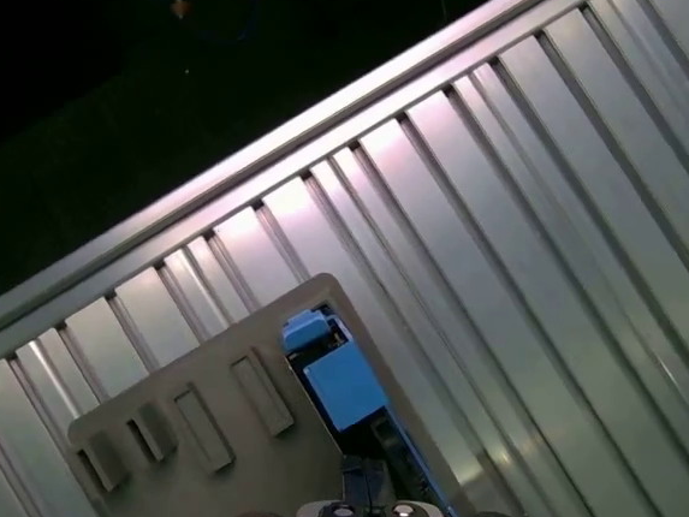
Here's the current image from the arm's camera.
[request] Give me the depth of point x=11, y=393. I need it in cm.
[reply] 31.1 cm
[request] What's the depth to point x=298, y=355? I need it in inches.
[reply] 6.7 in
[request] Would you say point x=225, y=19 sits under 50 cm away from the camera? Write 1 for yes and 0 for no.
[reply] 0
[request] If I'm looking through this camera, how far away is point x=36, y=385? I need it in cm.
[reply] 31.3 cm
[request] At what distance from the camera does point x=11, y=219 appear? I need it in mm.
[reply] 1129 mm
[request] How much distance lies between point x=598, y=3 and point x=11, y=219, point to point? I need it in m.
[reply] 1.262 m
